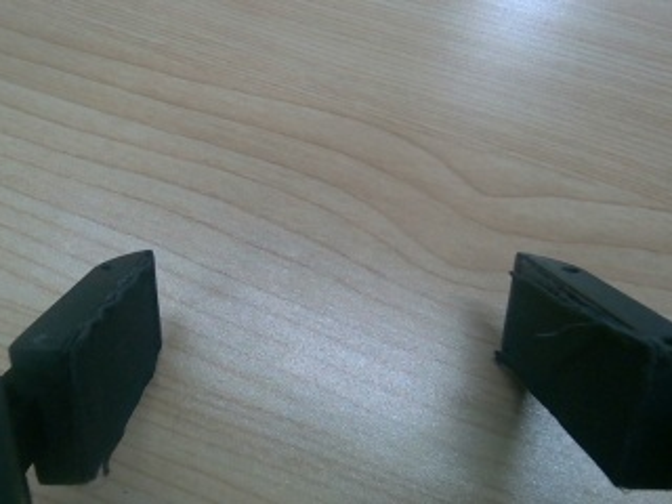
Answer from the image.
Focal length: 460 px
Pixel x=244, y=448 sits 0.096 meters from the camera.
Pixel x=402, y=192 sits 0.128 meters from the camera.
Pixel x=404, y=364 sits 0.107 meters from the camera.
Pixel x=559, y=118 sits 0.145 meters from the camera.
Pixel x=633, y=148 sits 0.142 meters from the camera.
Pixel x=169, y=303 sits 0.108 meters from the camera.
